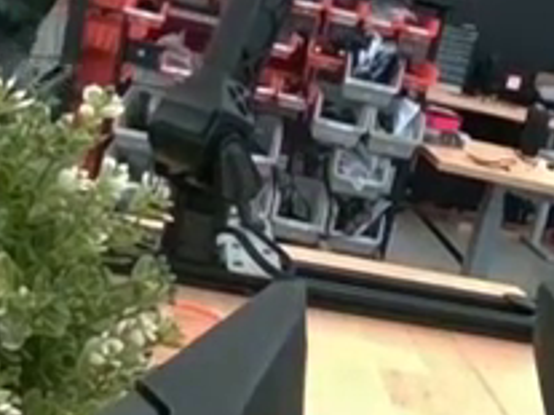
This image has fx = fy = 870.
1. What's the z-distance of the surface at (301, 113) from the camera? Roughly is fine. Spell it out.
two hundred thirty centimetres
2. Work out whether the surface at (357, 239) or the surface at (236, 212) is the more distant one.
the surface at (357, 239)
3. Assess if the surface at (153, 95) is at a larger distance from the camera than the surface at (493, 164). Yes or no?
no
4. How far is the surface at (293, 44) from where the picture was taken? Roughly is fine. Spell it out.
two hundred twenty-eight centimetres
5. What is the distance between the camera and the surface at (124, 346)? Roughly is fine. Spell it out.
twenty-two centimetres
